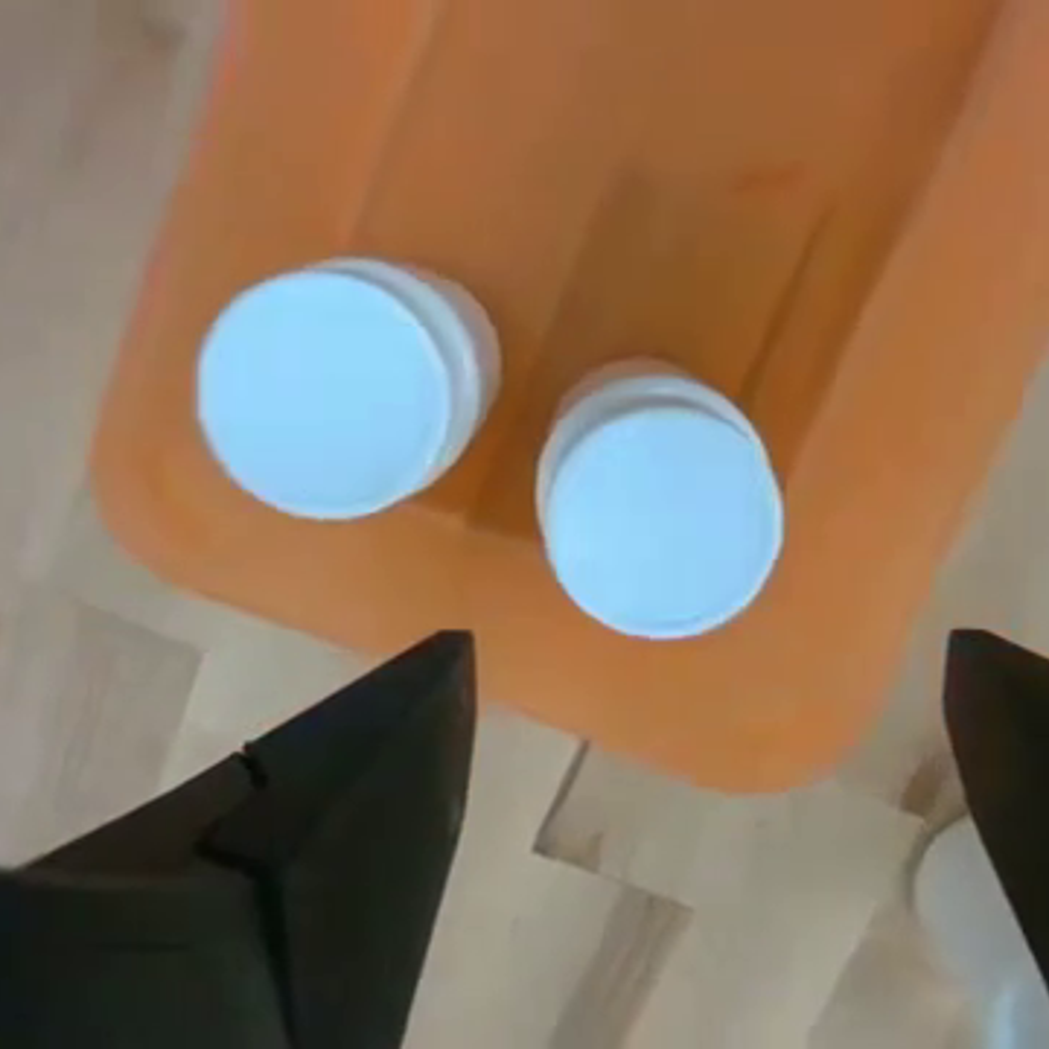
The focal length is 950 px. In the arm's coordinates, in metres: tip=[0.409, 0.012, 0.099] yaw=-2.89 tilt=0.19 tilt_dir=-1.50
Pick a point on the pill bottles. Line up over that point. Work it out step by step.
Pill bottles: pixel (657, 517)
Going straight down, the gripper lands at: (704, 602)
Gap right in the image ≈ -0.008 m
Gap up in the image ≈ 0.013 m
Image right, in the arm's axes = (cos(yaw), sin(yaw)) = (cos(-2.89), sin(-2.89)) = (-0.969, -0.249)
Image up, in the arm's axes = (-sin(yaw), cos(yaw)) = (0.249, -0.969)
Move = gap right × image right + gap up × image up = -0.008 × (-0.969, -0.249) + 0.013 × (0.249, -0.969) = (0.011, -0.011) m
Goal = tip + move = (0.409, 0.012) + (0.011, -0.011) = (0.420, 0.001) m
Length of the move = √(0.011² + (-0.011)²) = 0.016 m
Lined up before the move (within 0.02 m)? 0.016 < 0.02, so yes
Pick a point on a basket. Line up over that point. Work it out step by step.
Basket: pixel (942, 348)
Going straight down, the gripper lands at: (704, 602)
Gap right in the image ≈ 0.060 m
Gap up in the image ≈ 0.039 m
Image right, in the arm's axes = (cos(yaw), sin(yaw)) = (cos(-2.89), sin(-2.89)) = (-0.969, -0.249)
Image up, in the arm's axes = (-sin(yaw), cos(yaw)) = (0.249, -0.969)
Move = gap right × image right + gap up × image up = 0.060 × (-0.969, -0.249) + 0.039 × (0.249, -0.969) = (-0.048, -0.053) m
Goal = tip + move = (0.409, 0.012) + (-0.048, -0.053) = (0.361, -0.041) m
Length of the move = √((-0.048)² + (-0.053)²) = 0.072 m
Lined up before the move (within 0.02 m)? 0.072 ≥ 0.02, so no
